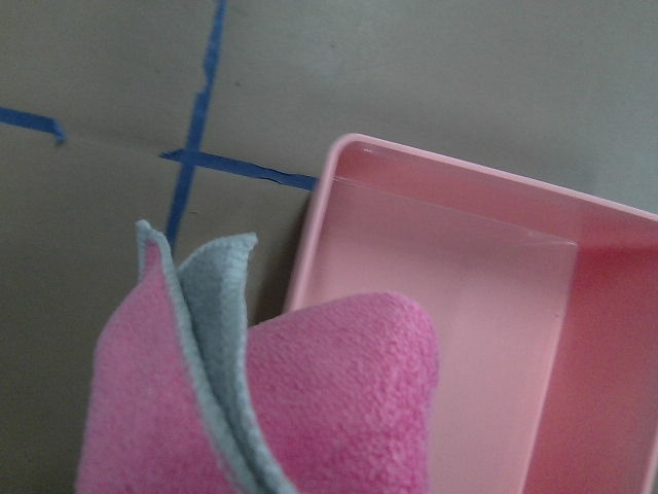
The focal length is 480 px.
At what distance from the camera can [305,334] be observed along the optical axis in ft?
0.44

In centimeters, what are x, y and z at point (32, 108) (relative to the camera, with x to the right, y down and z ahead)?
(-19.8, -9.1, 31.4)

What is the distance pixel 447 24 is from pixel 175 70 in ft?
0.68

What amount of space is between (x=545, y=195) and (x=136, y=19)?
29.3 centimetres

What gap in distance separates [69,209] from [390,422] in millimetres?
289

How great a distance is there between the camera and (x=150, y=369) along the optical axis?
12.0 cm

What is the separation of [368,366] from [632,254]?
0.943 ft

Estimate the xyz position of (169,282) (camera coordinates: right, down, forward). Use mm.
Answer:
(-46, 11, 137)

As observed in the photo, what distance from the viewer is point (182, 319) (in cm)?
12.7

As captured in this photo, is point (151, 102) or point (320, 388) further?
point (151, 102)

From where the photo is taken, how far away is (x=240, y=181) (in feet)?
1.11

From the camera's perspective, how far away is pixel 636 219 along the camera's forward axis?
300 millimetres

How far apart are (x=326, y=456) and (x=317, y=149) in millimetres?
266

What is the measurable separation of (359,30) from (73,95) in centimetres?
20.5

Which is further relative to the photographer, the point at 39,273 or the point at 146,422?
the point at 39,273

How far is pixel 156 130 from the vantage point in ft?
1.08

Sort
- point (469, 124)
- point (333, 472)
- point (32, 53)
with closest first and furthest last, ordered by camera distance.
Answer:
1. point (333, 472)
2. point (32, 53)
3. point (469, 124)

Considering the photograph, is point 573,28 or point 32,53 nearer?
point 32,53

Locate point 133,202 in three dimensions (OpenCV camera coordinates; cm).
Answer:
(-13.6, -3.0, 32.8)

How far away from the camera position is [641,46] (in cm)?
39.6

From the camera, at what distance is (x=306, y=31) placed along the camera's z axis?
0.34 metres

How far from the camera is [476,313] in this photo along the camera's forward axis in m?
0.38

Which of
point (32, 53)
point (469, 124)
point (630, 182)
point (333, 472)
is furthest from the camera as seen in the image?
point (630, 182)
